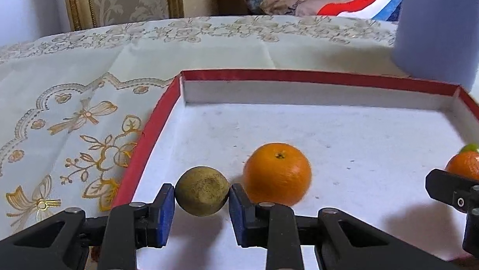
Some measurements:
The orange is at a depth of 0.162 m.
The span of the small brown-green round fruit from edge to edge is 0.026 m.
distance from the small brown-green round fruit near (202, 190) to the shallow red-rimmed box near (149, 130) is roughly 0.079 m
